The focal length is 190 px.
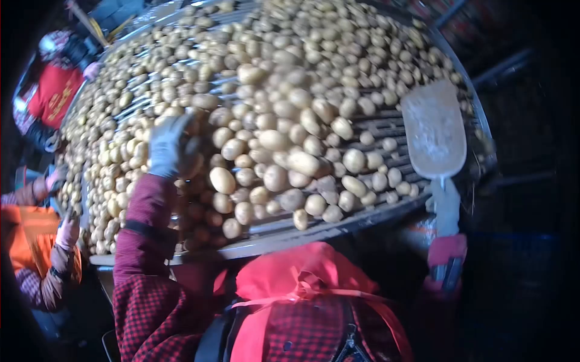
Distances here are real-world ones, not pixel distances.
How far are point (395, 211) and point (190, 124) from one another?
0.550 meters

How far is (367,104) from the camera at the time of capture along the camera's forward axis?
0.464 meters

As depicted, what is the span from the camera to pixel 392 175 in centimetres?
45.0

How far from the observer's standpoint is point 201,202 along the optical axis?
16.07 inches

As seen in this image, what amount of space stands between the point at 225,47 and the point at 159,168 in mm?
388

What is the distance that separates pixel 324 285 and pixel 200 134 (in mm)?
383

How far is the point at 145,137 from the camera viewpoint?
373mm

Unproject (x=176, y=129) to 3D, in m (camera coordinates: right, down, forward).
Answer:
(-0.228, -0.114, 0.331)

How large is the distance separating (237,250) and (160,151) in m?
0.264

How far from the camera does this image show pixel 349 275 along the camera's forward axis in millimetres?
234

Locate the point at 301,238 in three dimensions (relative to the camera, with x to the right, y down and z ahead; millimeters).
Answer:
(35, 117, 386)

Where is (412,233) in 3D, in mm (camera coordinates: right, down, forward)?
(781, 312, 923)

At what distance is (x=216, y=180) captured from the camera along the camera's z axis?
1.254ft

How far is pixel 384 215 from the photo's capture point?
0.414m

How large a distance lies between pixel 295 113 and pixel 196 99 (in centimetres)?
26.0

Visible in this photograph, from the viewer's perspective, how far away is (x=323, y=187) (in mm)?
419

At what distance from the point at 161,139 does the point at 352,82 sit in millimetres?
527

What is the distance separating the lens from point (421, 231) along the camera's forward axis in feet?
2.903
